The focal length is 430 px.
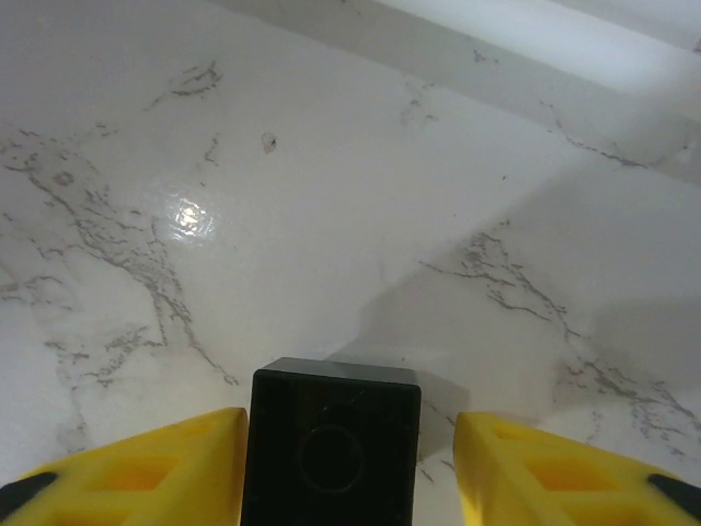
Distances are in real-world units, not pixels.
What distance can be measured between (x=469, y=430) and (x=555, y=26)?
0.096 meters

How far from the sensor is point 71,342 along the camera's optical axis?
111 millimetres

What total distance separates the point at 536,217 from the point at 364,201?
0.135ft

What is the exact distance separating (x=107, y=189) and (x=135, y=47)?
1.54 inches

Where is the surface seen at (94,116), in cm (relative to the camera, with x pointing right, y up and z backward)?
(-6.9, 4.0, -11.5)

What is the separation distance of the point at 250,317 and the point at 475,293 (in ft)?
0.180

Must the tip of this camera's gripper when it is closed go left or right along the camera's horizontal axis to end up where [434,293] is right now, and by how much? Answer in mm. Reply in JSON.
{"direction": "right", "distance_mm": 19}

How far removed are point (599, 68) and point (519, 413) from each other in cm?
8.4

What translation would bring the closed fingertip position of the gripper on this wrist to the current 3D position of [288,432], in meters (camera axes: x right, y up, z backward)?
(-0.012, 0.005, 0.012)

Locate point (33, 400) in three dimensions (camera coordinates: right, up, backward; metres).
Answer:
(-0.082, -0.035, -0.111)

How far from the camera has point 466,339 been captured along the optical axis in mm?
101

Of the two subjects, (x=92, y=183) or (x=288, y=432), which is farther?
(x=92, y=183)

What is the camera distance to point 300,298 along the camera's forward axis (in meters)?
0.106

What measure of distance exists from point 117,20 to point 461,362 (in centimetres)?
12.8

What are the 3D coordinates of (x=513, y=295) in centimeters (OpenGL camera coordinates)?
(3.8, -0.7, -10.1)

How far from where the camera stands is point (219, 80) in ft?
0.369

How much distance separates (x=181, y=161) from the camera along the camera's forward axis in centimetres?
11.2

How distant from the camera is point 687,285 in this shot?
9.7 centimetres

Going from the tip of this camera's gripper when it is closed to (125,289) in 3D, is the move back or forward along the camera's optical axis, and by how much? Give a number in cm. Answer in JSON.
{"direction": "forward", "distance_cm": 1.8}

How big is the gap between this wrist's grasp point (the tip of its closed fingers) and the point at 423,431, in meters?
0.018

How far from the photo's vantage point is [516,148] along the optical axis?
10.3 centimetres

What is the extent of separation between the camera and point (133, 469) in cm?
7.1

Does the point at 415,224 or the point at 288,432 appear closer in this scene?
the point at 288,432

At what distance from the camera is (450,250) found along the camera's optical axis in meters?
0.103
